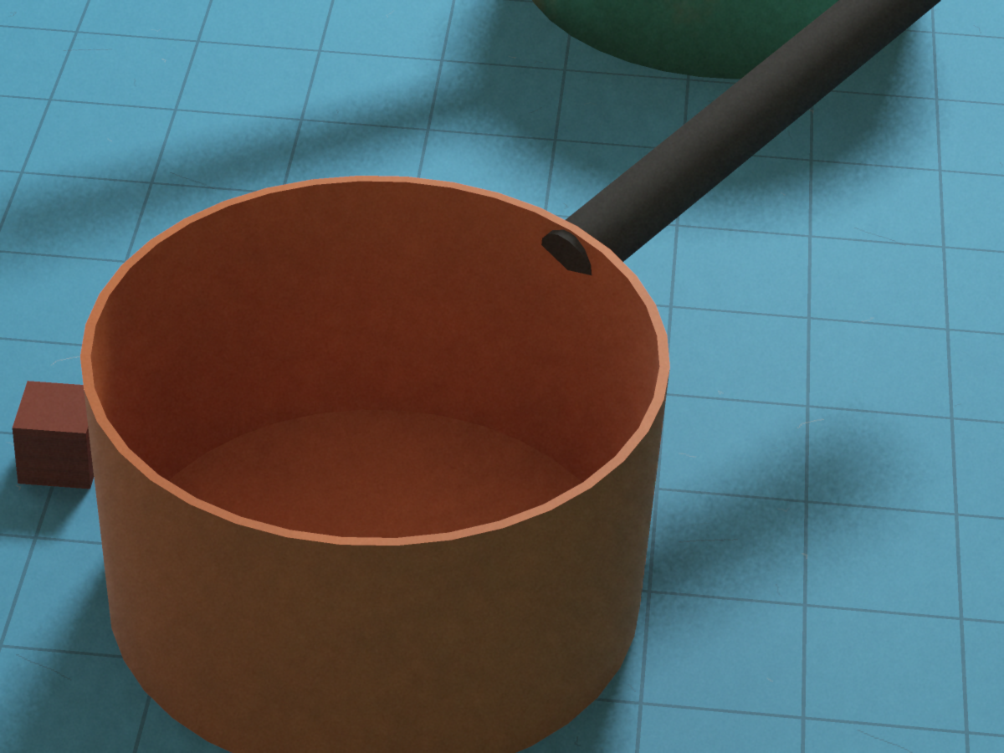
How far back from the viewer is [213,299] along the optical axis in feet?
2.893

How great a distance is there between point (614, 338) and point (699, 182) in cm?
6.0

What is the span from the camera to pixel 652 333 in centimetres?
82.9

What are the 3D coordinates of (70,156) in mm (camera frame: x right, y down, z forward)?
(-160, -82, 1048)

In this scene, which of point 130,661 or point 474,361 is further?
point 474,361

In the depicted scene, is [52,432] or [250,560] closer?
[250,560]

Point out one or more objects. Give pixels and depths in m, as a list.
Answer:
- pot [404,427]: 0.927 m

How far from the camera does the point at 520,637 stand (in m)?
0.790

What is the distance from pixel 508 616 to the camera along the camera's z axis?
0.781 meters

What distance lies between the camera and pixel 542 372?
901 millimetres

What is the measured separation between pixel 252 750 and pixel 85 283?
236 millimetres

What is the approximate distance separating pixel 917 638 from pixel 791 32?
1.024ft

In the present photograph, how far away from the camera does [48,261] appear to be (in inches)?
39.27

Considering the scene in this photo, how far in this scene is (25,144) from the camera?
3.454 feet

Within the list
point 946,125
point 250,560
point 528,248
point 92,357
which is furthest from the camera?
point 946,125

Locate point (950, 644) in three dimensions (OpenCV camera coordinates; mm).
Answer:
(137, 82, 863)

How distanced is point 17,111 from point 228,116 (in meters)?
0.080

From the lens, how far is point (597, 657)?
2.714 feet
